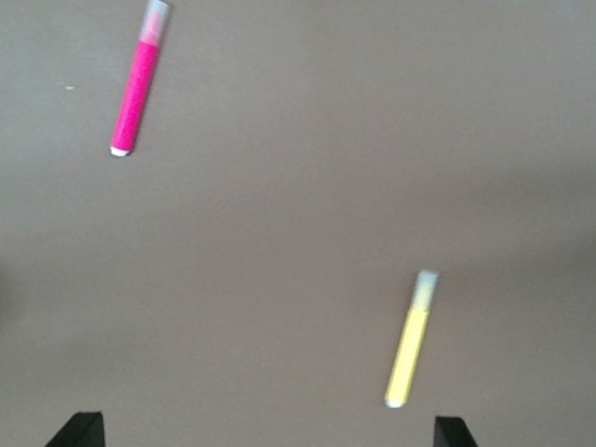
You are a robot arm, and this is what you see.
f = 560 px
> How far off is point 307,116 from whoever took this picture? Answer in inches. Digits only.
18.8
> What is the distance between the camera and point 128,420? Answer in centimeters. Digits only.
54.9
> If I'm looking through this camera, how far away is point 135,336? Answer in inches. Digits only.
20.9
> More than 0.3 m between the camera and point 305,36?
yes
